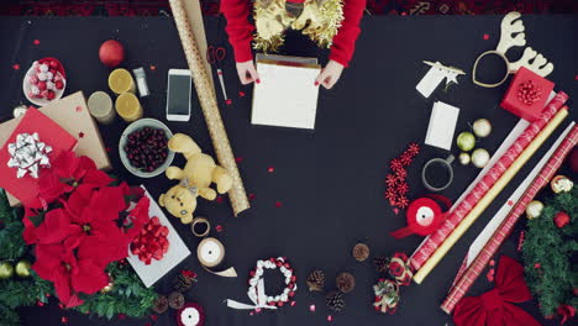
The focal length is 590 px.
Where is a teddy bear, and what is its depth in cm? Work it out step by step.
Position in the image: (192, 179)
Opposite edges: (184, 222), (194, 141)
Apparent size = sqrt((194 - 184)^2 + (222 - 141)^2) = 82 px
Real size: about 22.4 cm
Depth = focal length * real size / apparent size = 590 * 22.4 / 82 = 161.2 cm
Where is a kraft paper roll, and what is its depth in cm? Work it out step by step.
Position in the image: (489, 196)
Opposite edges: (415, 282), (566, 108)
Apparent size = sqrt((566 - 415)^2 + (282 - 108)^2) = 230 px
Real size: about 66.0 cm
Depth = focal length * real size / apparent size = 590 * 66.0 / 230 = 169.3 cm
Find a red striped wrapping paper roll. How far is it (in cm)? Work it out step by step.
Position in the image: (485, 183)
Opposite edges: (413, 266), (565, 93)
Apparent size = sqrt((565 - 413)^2 + (266 - 93)^2) = 230 px
Real size: about 66.0 cm
Depth = focal length * real size / apparent size = 590 * 66.0 / 230 = 169.3 cm
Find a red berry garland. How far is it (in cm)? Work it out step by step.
Position in the image: (399, 178)
Opposite edges: (394, 209), (410, 143)
Apparent size = sqrt((410 - 394)^2 + (209 - 143)^2) = 68 px
Real size: about 19.5 cm
Depth = focal length * real size / apparent size = 590 * 19.5 / 68 = 169.2 cm
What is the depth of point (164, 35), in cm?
171.6
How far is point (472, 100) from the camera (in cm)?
173.0
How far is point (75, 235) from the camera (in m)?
1.368
